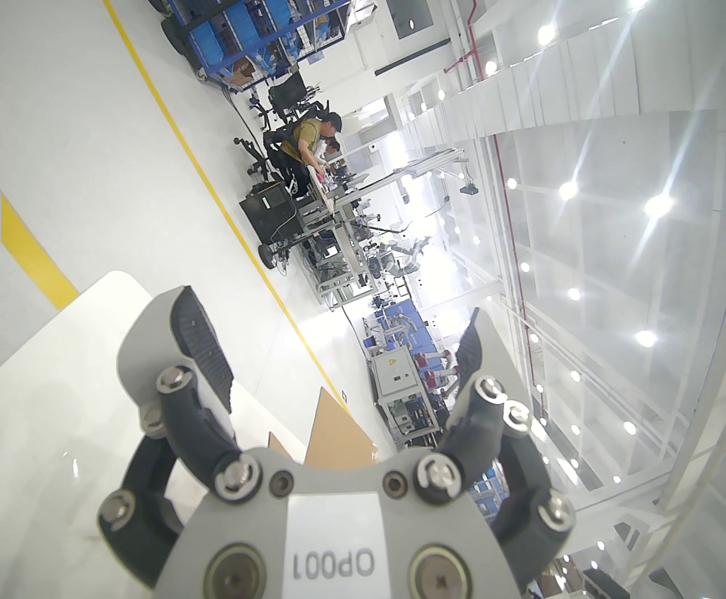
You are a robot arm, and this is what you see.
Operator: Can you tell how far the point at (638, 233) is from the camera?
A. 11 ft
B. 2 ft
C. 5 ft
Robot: A.
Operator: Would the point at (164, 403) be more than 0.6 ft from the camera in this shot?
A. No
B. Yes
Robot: A.
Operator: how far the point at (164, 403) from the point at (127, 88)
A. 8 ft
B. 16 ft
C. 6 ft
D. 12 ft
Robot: A.
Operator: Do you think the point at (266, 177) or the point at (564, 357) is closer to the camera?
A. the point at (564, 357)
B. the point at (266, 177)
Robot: B.
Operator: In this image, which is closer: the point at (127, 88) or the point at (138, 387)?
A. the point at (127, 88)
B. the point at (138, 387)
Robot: B.
